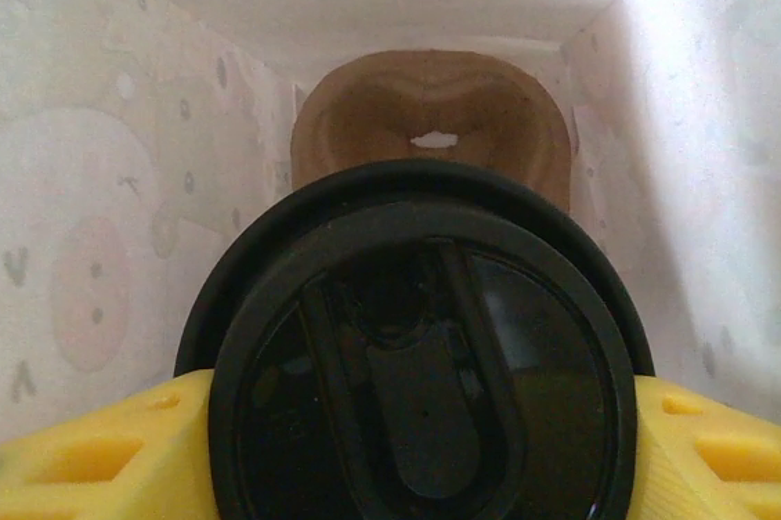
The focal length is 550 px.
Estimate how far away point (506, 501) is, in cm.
8.2
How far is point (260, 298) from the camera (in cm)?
8.4
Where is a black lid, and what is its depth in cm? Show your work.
Location: (423, 368)
Endpoints: (180, 352), (628, 352)
Size in pixels = 628 - 180 = 448 px
True size ~ 7.7 cm
Distance = focal length * true size / size in pixels = 550 * 7.7 / 448 = 9.5 cm
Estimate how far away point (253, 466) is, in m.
0.08
